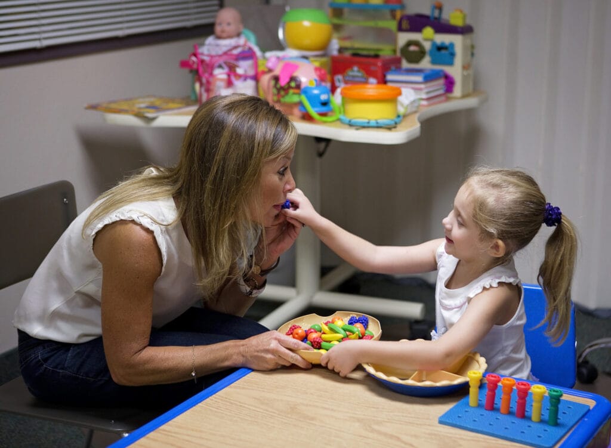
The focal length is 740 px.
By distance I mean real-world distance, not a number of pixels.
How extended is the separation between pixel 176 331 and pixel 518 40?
201 cm

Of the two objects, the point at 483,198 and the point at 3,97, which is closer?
the point at 483,198

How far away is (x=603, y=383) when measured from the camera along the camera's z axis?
214 cm

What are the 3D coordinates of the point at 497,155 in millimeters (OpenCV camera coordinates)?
(799, -283, 3082)

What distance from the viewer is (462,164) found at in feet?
10.4

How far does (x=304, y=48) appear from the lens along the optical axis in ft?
9.15

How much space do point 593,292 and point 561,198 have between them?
0.40 meters

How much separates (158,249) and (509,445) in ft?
2.32

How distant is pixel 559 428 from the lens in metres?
1.04

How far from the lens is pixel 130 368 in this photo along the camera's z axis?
1.38 metres

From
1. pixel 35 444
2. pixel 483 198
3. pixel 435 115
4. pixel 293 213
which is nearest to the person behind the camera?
pixel 483 198

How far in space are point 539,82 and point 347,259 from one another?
1.63m

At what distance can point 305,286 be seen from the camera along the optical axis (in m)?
2.95

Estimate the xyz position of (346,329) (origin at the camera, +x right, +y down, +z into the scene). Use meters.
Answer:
(0.08, 0.19, 1.35)

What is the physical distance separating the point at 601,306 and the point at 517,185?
1.92 meters

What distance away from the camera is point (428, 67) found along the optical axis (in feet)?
9.20

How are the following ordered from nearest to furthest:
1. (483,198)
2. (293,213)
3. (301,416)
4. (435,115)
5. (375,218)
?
(301,416)
(483,198)
(293,213)
(435,115)
(375,218)

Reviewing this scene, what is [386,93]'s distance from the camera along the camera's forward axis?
2.33 m

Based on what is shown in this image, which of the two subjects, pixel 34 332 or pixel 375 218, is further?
pixel 375 218

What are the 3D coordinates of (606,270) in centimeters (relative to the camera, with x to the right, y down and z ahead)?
(121, 19, 299)

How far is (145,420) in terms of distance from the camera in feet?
4.68

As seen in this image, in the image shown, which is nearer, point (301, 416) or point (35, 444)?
point (301, 416)

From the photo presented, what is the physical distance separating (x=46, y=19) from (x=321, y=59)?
0.98 meters
